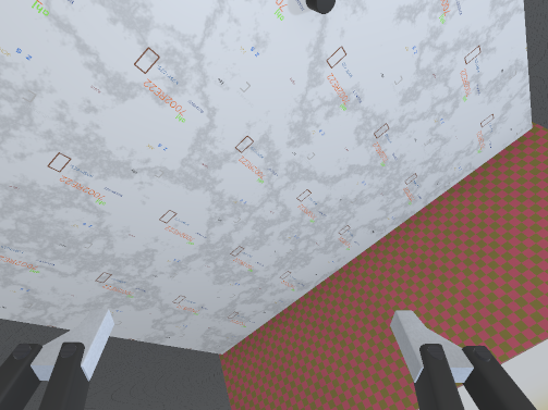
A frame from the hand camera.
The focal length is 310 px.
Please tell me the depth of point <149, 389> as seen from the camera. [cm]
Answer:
239.3
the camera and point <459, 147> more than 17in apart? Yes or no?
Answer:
yes
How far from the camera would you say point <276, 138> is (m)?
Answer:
0.471
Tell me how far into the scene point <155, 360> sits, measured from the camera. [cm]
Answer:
212.0
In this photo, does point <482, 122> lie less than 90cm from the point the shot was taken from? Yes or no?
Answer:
yes
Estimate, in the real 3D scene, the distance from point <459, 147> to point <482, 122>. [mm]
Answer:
59
